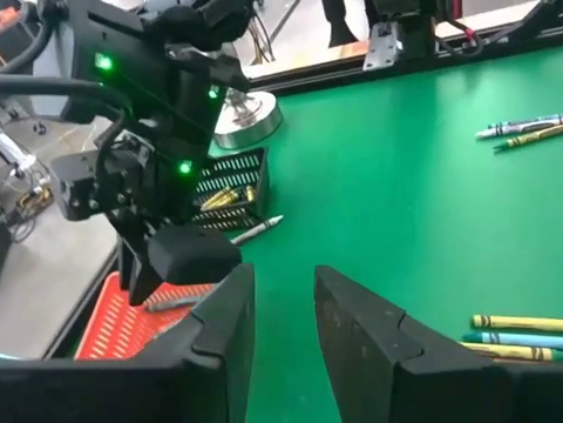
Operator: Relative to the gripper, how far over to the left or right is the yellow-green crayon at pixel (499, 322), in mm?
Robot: Right: 181 mm
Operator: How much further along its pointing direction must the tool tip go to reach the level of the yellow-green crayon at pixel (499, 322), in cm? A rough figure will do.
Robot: Around 15 cm
